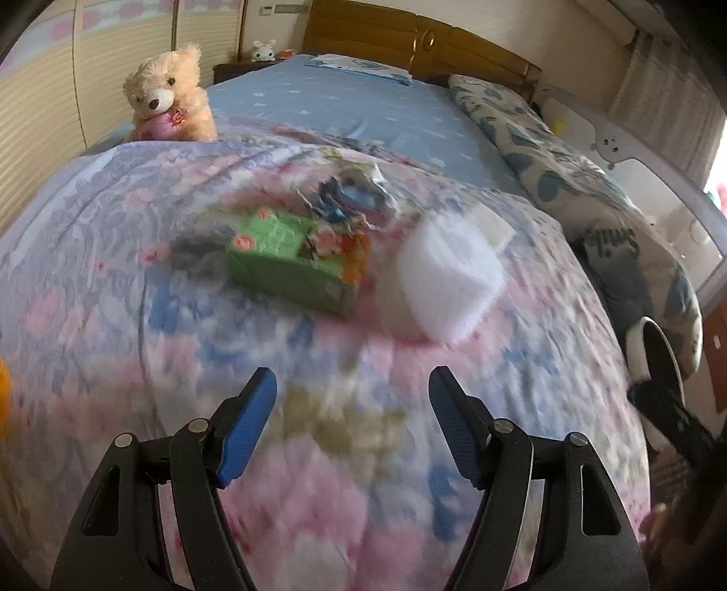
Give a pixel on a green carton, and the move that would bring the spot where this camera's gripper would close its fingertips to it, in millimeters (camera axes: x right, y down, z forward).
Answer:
(291, 263), offset (-35, -55, 32)

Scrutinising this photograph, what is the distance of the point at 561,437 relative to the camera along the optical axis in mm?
146

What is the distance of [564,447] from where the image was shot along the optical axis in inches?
2.36

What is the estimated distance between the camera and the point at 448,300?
157 millimetres

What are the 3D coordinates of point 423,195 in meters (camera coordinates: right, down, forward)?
(0.084, -0.118, 0.298)

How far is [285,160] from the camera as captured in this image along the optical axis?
29.1 centimetres

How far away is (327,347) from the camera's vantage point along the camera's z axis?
0.542 ft

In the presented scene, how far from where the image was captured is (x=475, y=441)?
6.8 centimetres

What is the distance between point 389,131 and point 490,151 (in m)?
0.407

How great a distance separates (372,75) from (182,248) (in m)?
1.681

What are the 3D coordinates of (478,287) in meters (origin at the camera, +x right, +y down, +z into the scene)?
(0.074, -0.007, 0.151)

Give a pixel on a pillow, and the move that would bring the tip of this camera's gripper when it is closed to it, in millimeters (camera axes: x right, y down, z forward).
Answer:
[358, 65], offset (54, -1513, 1197)

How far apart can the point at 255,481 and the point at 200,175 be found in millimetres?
289

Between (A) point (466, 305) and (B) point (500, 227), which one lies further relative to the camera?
(B) point (500, 227)

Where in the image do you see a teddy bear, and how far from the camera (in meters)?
[167, 97], 0.268 meters

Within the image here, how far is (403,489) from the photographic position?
0.120m

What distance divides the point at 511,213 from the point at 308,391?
0.345 m

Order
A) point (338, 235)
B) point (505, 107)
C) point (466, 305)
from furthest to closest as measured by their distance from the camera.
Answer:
point (505, 107) > point (338, 235) > point (466, 305)

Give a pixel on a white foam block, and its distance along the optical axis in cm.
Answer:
[492, 224], 23.6 cm

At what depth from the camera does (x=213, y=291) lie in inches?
6.83

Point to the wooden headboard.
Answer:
(418, 38)

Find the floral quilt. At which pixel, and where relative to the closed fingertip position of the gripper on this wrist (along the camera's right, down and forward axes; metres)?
[136,282], offset (-0.159, -0.047, 0.033)

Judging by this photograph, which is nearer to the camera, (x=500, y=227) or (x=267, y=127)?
(x=500, y=227)
